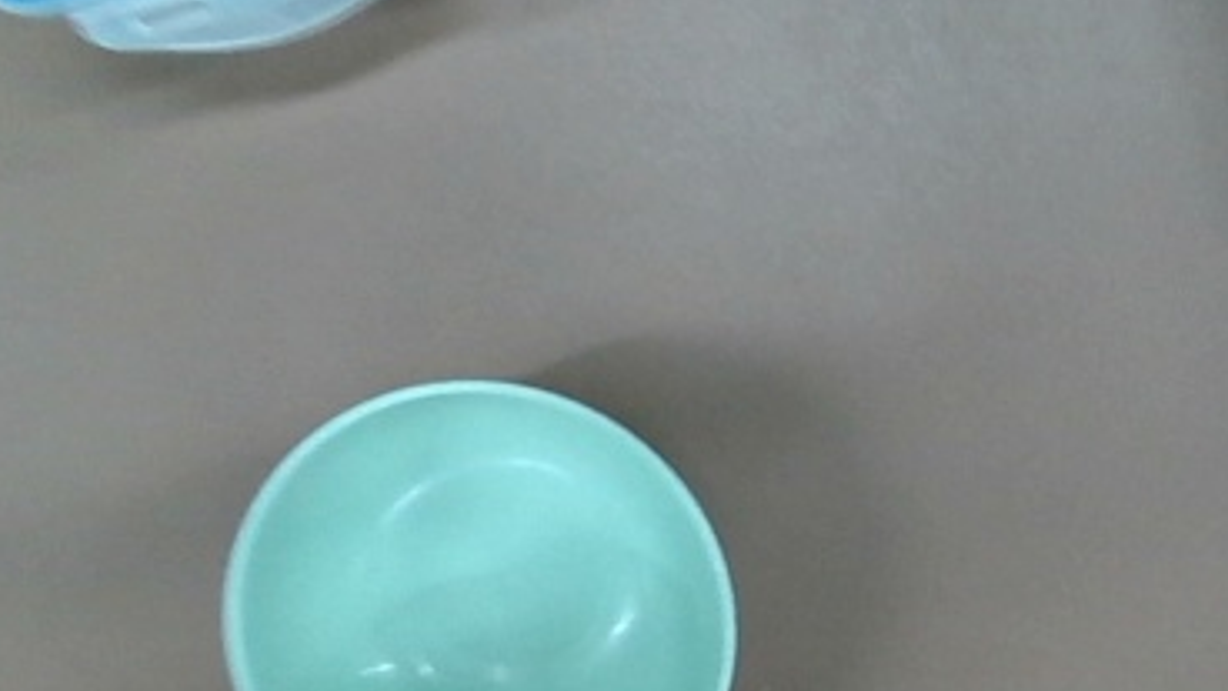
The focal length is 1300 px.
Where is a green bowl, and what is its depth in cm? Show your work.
Pixel: (482, 605)
Endpoints: (225, 624), (732, 624)
Apparent span = 732 - 225 = 507 px
Real span ~ 13.4 cm
Distance = focal length * real span / apparent span = 1300 * 13.4 / 507 = 34.4 cm
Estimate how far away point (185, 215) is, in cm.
35.8
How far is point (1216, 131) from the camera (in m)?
0.354
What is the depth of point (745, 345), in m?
0.368
